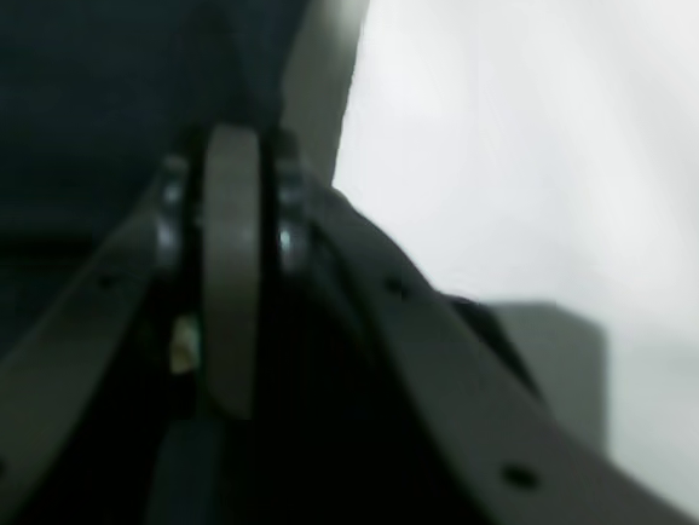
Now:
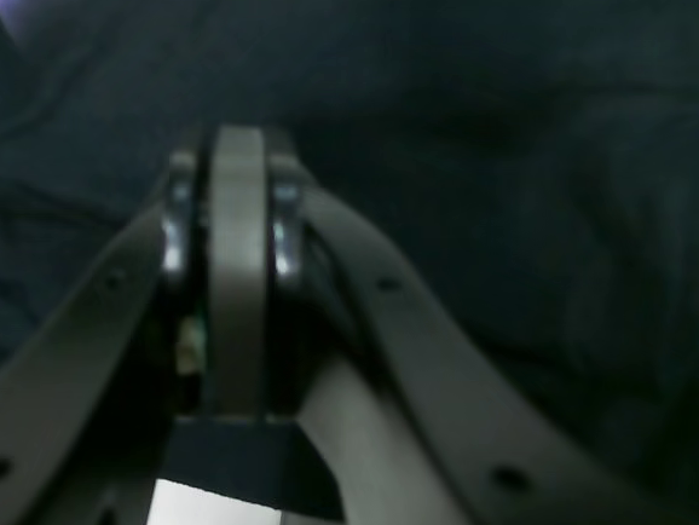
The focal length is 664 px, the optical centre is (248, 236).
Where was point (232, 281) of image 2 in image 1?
moved
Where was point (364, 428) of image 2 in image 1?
on the gripper
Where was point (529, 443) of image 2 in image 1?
on the gripper
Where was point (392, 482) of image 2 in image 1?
on the gripper
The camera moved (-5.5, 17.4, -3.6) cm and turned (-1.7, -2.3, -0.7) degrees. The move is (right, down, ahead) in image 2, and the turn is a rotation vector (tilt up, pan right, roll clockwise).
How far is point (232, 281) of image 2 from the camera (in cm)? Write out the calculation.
In image 1: it moved, so can't triangulate
Depth by eye ≈ 9.3 cm
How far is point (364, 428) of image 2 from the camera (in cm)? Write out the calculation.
In image 1: it moves with the camera, so can't triangulate
Depth by eye ≈ 7.7 cm
